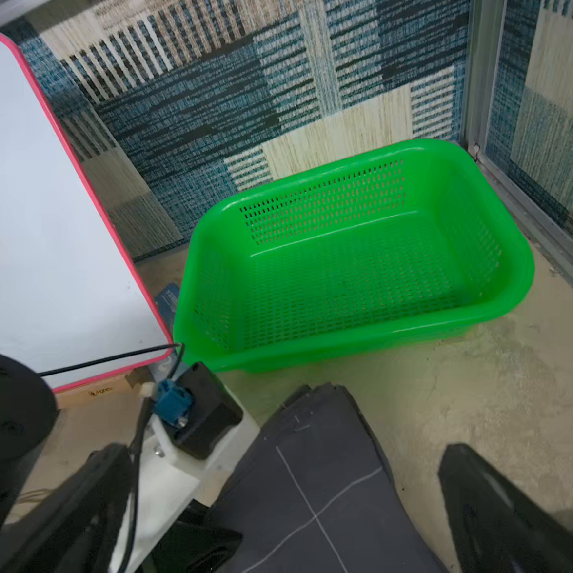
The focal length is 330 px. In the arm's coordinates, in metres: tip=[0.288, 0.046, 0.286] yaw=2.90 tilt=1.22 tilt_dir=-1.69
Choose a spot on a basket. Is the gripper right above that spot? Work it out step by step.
Basket: pixel (377, 250)
Where the gripper would land: (378, 553)
Offset right in the picture ~ 0.054 m
Offset up in the picture ~ 0.327 m
Picture right, in the arm's axes = (cos(yaw), sin(yaw)) = (cos(2.90), sin(2.90)) = (-0.971, 0.239)
Picture up, in the arm's axes = (-sin(yaw), cos(yaw)) = (-0.239, -0.971)
Move = offset right * picture right + offset up * picture up = 0.054 * (-0.971, 0.239) + 0.327 * (-0.239, -0.971) = (-0.131, -0.305) m
Goal = tip + move = (0.288, 0.046) + (-0.131, -0.305) = (0.157, -0.259) m
Length of the move = sqrt((-0.131)**2 + (-0.305)**2) = 0.332 m
Lined up (within 0.02 m)? 0.332 >= 0.02, so no
